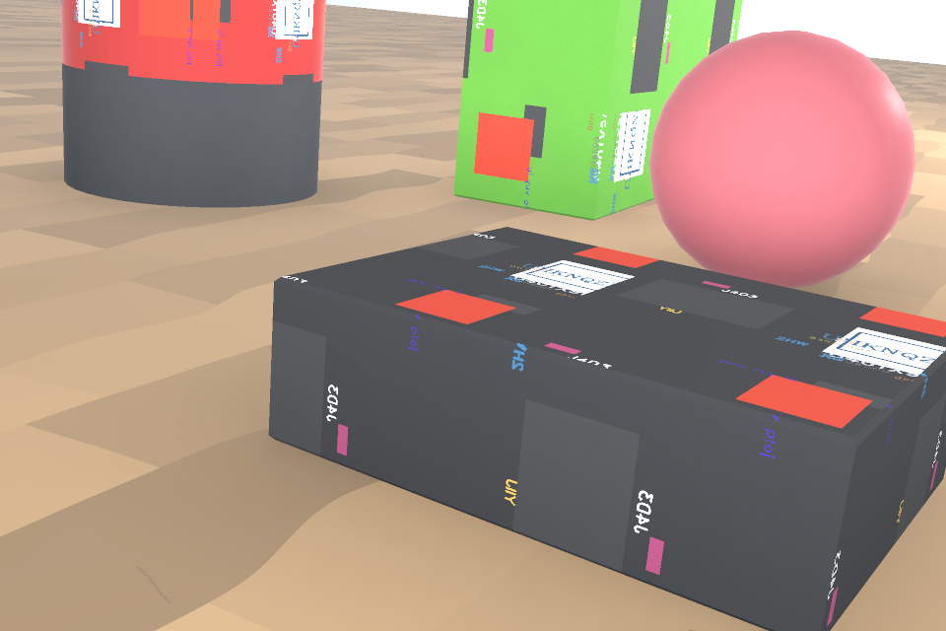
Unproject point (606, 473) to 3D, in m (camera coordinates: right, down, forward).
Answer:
(0.018, 0.021, 0.148)

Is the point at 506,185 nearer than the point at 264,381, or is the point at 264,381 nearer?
the point at 264,381

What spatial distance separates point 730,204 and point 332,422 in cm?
14.8

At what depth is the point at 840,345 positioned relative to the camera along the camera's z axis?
0.17m

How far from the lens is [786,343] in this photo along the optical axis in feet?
0.54

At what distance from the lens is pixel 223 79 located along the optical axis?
351 millimetres

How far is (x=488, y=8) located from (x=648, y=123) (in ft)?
0.25

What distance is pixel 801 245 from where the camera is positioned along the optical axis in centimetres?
28.5

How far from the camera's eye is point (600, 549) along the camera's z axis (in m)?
0.15

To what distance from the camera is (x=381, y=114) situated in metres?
0.66

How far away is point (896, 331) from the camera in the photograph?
17.6 centimetres

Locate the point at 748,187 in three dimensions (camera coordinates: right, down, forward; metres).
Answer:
(0.069, -0.032, 0.281)

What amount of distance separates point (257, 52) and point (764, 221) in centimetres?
17.0

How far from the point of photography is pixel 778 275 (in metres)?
0.30

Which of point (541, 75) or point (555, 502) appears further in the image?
point (541, 75)

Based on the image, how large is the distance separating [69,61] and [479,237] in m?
0.21

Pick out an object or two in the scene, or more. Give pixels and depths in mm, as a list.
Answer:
- box [625, 411]: 145 mm
